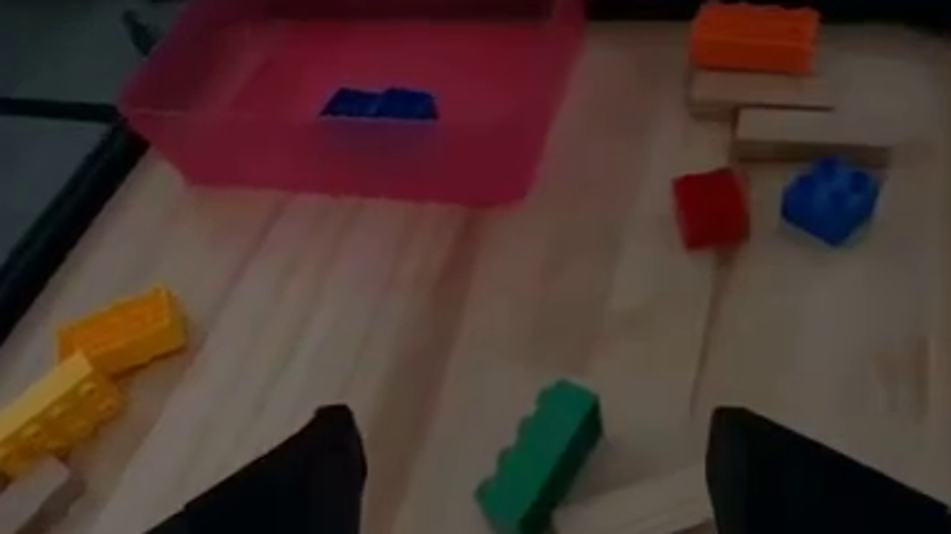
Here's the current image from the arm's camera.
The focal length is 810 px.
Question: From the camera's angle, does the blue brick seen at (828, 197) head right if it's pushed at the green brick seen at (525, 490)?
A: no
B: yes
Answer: A: no

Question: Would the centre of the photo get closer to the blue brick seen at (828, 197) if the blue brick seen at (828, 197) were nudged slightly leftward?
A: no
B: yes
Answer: B: yes

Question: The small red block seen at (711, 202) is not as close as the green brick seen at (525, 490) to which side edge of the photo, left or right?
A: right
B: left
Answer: B: left

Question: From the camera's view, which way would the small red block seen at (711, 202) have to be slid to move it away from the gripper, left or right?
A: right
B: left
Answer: A: right

